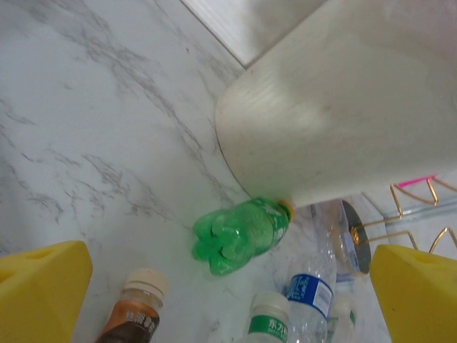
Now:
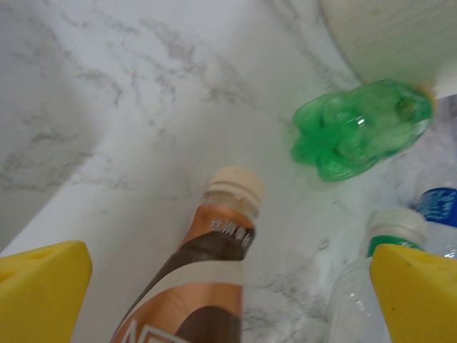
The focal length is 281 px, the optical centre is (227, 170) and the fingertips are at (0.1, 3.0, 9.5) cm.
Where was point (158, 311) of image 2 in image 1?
out of view
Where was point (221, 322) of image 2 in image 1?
out of view
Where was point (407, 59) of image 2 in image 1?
[273, 184]
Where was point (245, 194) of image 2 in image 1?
[152, 290]
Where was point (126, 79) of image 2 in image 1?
[66, 201]
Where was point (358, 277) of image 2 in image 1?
out of view
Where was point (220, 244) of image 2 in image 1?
[131, 331]
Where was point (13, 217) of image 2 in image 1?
out of view
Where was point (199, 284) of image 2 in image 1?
out of view
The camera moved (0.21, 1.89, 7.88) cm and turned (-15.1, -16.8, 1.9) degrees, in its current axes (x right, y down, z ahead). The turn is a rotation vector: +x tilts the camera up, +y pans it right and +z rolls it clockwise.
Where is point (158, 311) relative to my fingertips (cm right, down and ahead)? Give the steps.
Same point in image 1: out of view, so can't triangulate
Depth ≈ 10.9 cm
Right of the camera = (x − centre x) × depth ÷ focal length = (158 − 227) × 10.9 ÷ 281 = -2.7 cm
Down from the camera = (y − centre y) × depth ÷ focal length = (311 − 170) × 10.9 ÷ 281 = 5.5 cm
Offset = (right, down, depth) − fingertips = (-2.7, 5.5, 10.9) − (0.1, 3.0, 9.5) = (-2.8, 2.5, 1.4) cm
Between the fingers? no
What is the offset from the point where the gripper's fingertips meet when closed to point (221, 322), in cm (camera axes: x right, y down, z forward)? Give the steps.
Same point in image 1: out of view, so can't triangulate
Depth ≈ 11.1 cm
Right of the camera = (x − centre x) × depth ÷ focal length = (221 − 227) × 11.1 ÷ 281 = -0.2 cm
Down from the camera = (y − centre y) × depth ÷ focal length = (322 − 170) × 11.1 ÷ 281 = 6.0 cm
Offset = (right, down, depth) − fingertips = (-0.2, 6.0, 11.1) − (0.1, 3.0, 9.5) = (-0.3, 3.0, 1.6) cm
Between the fingers? no
